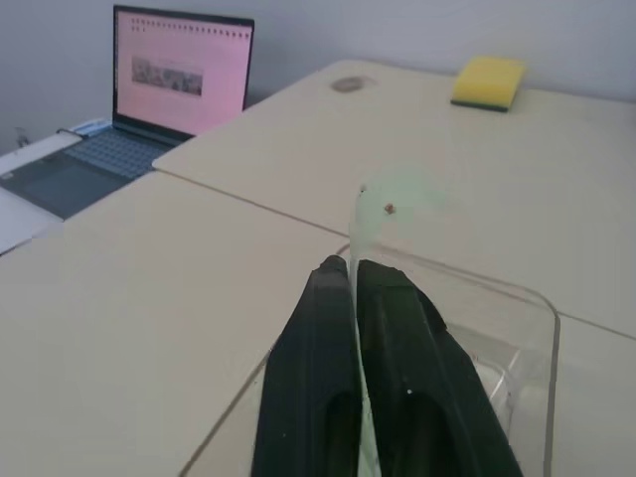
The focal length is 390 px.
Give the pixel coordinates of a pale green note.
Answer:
(382, 213)

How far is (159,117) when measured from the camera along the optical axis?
729mm

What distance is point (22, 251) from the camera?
290 mm

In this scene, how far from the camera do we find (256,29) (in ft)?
2.19

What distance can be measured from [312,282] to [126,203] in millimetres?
311

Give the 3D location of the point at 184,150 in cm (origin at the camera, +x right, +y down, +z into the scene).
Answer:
(-13.9, -9.5, 40.8)

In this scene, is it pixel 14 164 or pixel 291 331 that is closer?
pixel 291 331

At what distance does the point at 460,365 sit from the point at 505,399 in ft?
0.51

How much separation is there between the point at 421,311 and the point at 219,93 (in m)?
0.67

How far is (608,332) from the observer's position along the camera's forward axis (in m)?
0.22

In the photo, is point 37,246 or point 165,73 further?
point 165,73

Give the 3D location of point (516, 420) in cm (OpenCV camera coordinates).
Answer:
(9.2, 8.4, 18.1)

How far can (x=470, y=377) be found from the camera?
0.06 meters

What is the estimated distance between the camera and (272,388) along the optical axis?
0.204 ft

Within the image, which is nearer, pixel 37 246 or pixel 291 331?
pixel 291 331

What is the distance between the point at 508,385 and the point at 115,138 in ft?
2.52

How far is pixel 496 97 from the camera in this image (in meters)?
0.46

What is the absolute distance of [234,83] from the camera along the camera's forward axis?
641mm
